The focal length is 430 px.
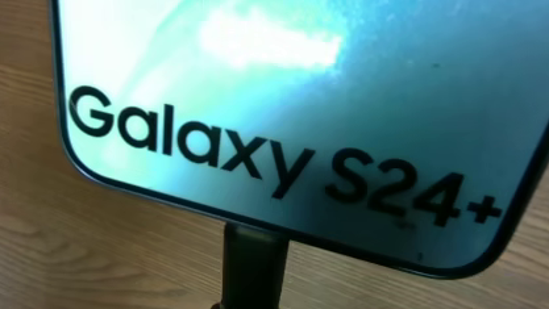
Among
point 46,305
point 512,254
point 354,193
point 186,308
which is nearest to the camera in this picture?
point 354,193

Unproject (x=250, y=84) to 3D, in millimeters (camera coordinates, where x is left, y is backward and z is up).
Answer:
(3, -61, 10)

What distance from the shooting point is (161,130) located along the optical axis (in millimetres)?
67

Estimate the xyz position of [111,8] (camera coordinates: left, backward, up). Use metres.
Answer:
(0.024, -0.061, 0.021)

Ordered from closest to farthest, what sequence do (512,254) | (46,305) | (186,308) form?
(512,254), (186,308), (46,305)

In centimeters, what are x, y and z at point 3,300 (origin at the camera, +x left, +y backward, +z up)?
(29.5, -44.4, -15.9)

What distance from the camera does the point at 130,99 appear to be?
0.066 meters

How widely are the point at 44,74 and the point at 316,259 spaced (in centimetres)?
36.7

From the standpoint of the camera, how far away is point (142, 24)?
0.061 meters

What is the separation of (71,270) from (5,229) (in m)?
0.099

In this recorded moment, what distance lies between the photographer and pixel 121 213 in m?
0.428

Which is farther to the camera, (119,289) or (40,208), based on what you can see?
(40,208)

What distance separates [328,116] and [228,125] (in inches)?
0.60

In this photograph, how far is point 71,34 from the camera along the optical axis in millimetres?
64

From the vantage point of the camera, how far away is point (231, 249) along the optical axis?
0.265 feet

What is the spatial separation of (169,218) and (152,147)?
0.363 meters

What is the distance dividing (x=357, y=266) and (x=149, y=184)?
12.78 inches

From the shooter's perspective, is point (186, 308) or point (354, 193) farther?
point (186, 308)

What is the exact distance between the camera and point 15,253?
45.0 centimetres

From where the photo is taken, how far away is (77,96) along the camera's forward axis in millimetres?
67

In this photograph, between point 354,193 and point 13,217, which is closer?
point 354,193

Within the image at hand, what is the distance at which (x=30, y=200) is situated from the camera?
1.496 feet
